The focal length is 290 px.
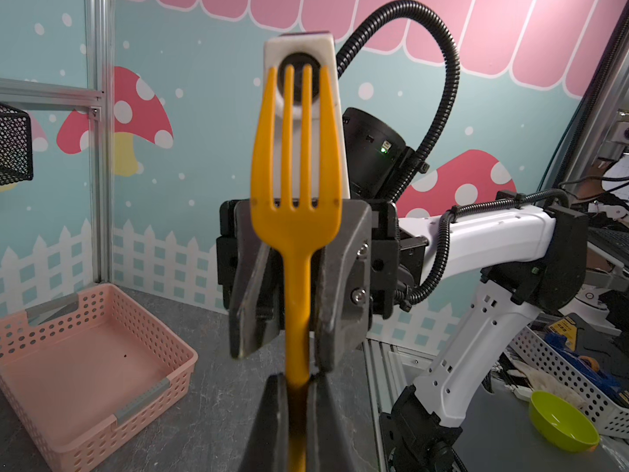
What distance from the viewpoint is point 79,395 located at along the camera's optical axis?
0.47 metres

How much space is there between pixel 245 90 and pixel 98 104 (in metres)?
0.34

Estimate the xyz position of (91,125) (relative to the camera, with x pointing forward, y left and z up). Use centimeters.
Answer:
(64.0, 51.6, 23.9)

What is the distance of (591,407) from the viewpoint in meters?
0.69

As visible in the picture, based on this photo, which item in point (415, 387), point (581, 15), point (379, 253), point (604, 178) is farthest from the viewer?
point (604, 178)

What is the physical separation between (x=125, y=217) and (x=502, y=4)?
3.050ft

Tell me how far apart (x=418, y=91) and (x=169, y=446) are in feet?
2.41

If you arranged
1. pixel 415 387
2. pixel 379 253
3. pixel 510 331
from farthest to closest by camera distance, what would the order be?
pixel 415 387 → pixel 510 331 → pixel 379 253

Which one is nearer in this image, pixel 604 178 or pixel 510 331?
pixel 510 331

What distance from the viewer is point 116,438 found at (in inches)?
16.12

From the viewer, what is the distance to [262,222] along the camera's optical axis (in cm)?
7.5

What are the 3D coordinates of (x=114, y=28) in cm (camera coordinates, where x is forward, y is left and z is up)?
(59.8, 43.7, 42.2)

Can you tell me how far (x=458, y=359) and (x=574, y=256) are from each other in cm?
18.4

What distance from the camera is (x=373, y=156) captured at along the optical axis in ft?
0.73

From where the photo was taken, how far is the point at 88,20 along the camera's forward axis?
0.57 m

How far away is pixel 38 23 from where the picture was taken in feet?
1.58

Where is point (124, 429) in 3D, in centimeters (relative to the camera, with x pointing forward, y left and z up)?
(41.7, 27.5, -25.9)

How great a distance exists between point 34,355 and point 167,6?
68.6 cm

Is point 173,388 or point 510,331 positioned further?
point 173,388

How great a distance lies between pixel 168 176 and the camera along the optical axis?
0.69 meters

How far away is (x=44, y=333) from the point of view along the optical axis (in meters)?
0.53

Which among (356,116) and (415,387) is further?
(415,387)

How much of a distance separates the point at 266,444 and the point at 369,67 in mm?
647
